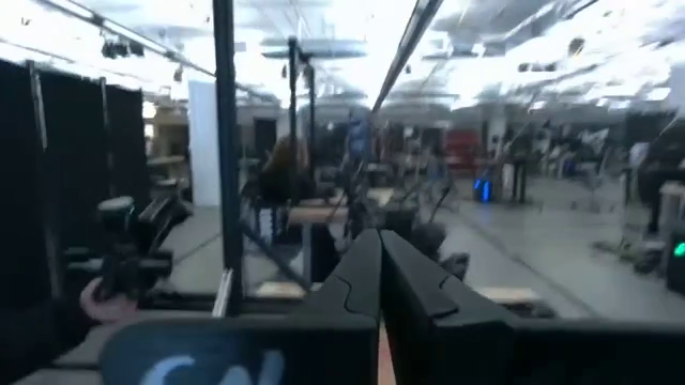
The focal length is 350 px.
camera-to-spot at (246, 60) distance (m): 4.01
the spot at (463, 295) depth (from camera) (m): 0.06
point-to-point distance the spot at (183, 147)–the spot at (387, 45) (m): 2.81
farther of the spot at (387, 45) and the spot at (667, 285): spot at (387, 45)
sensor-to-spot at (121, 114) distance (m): 2.98
